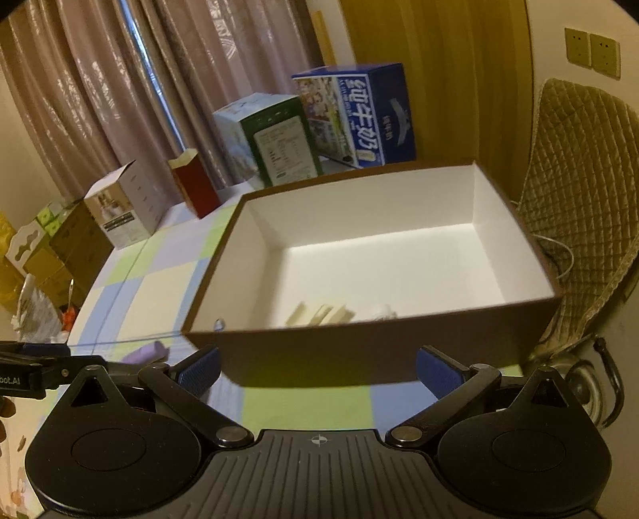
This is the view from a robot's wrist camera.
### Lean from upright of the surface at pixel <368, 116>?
1 degree

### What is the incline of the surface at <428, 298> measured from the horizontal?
1 degree

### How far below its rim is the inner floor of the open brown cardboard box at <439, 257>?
118 millimetres

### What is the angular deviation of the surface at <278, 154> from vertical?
1 degree

